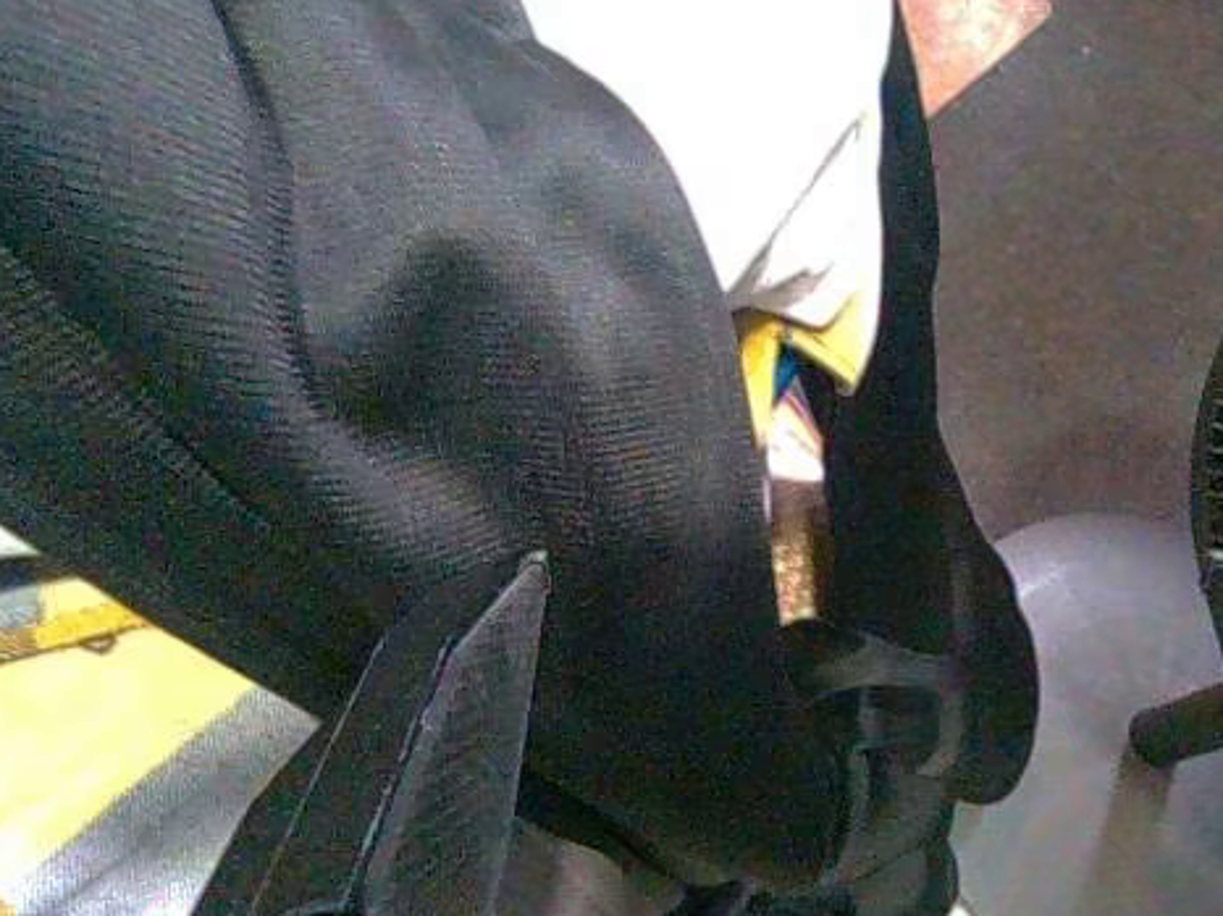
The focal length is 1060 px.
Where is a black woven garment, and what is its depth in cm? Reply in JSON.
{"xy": [331, 308], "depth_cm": 10.2}
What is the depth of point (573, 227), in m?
0.12
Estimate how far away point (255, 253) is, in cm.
9.7
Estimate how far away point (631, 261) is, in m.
0.13
